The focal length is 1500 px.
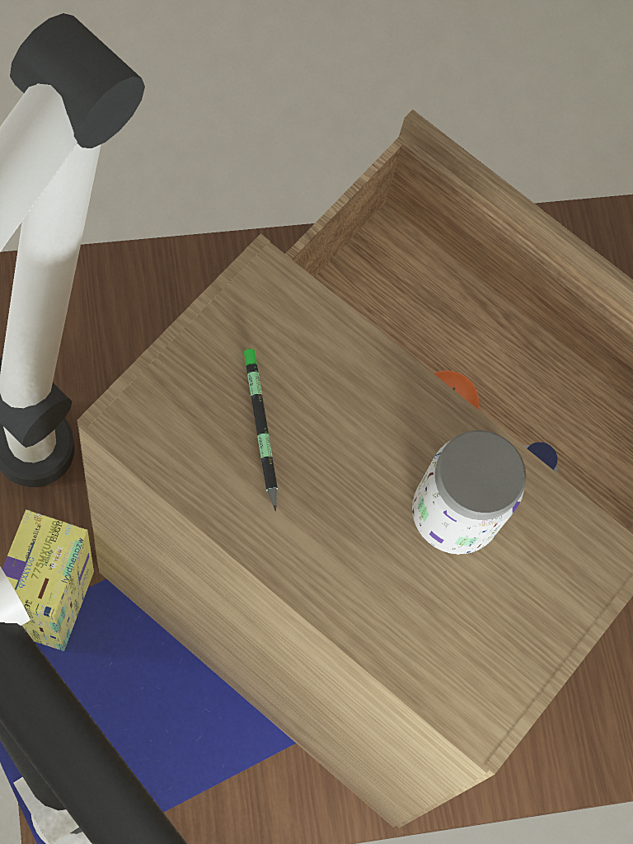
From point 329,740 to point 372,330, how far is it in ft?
1.493

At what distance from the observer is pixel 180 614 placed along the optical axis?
154.6cm

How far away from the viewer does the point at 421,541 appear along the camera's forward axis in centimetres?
123.0

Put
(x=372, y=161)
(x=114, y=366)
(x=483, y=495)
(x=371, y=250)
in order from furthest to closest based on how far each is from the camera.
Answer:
(x=372, y=161), (x=114, y=366), (x=371, y=250), (x=483, y=495)

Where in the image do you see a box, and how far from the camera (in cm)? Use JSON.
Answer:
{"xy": [49, 575], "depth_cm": 150.3}

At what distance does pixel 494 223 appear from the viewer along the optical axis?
1395 mm

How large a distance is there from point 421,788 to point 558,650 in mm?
246

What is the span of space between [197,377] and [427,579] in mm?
255

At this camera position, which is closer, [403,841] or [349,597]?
[349,597]

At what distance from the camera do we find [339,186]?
2.872 m

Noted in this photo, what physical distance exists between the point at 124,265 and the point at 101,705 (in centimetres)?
53.1

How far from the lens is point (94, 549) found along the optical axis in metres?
1.697

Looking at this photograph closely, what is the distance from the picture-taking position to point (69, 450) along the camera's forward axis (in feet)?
5.575

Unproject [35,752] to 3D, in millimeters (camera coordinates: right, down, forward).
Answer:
(-198, 233, 1059)

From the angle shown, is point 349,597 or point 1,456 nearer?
point 349,597

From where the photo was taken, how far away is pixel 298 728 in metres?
1.569

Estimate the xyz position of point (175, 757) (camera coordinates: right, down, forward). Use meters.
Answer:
(-0.153, 0.364, 1.628)

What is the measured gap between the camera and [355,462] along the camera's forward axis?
1247 mm
